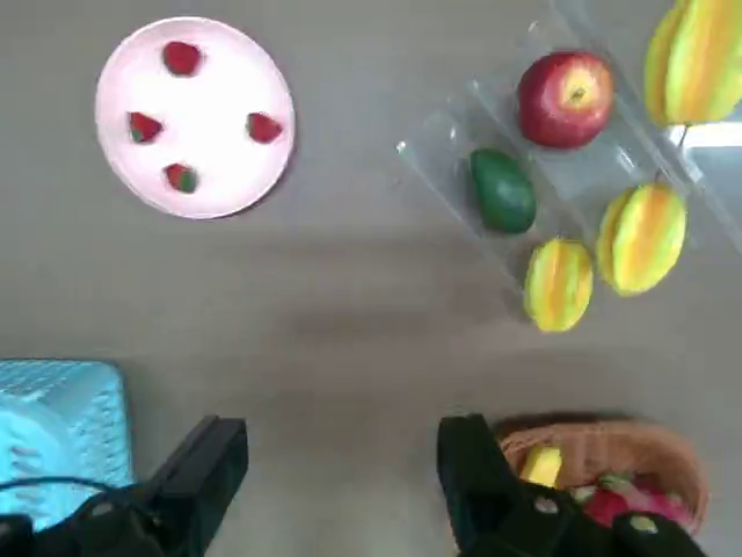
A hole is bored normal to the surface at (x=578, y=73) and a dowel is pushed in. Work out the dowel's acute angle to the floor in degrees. 82
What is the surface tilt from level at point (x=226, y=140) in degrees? 1
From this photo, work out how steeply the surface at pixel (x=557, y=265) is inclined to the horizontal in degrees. 29
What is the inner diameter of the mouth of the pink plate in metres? 0.186
